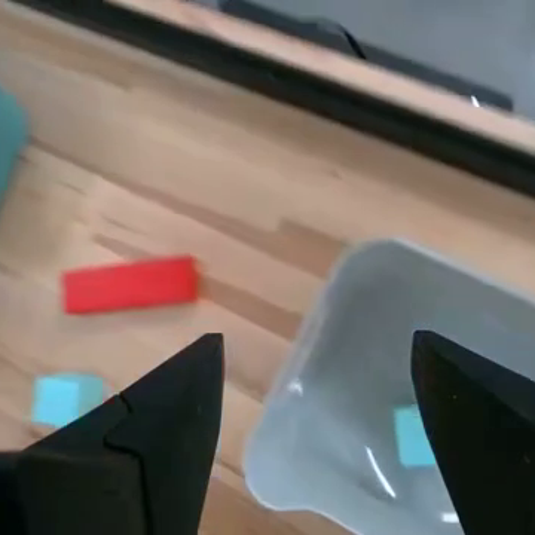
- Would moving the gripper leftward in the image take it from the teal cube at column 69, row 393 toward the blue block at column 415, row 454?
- no
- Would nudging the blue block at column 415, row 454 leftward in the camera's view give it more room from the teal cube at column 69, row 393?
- no
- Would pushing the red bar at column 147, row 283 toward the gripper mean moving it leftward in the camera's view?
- no
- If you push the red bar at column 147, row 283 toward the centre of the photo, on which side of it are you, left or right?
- left
